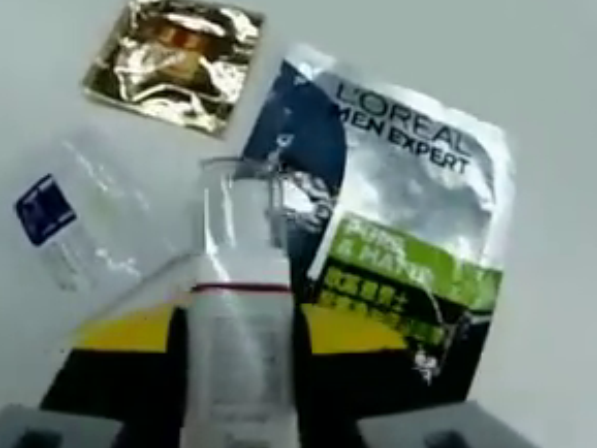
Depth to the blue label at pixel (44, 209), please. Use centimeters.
about 14.5 centimeters

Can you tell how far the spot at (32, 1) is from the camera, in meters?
about 0.160 meters

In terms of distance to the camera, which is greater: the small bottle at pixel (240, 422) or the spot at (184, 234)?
the spot at (184, 234)

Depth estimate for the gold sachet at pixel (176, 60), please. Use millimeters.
about 166 millimeters

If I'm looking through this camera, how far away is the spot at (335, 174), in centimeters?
about 16.5 centimeters

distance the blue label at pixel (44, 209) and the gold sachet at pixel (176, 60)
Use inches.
about 3.2 inches

